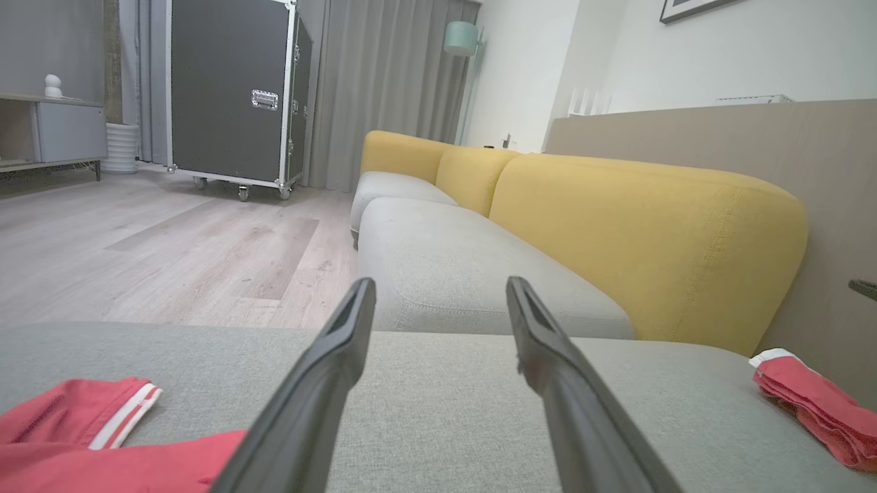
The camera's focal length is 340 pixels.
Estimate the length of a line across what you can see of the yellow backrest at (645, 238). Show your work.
Physical size ~ 41.3 cm
Edges: (633, 324), (657, 164)
Size in the image = sqrt((657 - 633)**2 + (324 - 164)**2) = 162 px
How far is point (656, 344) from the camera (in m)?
0.545
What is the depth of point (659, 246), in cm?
74.8
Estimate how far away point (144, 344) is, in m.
0.313
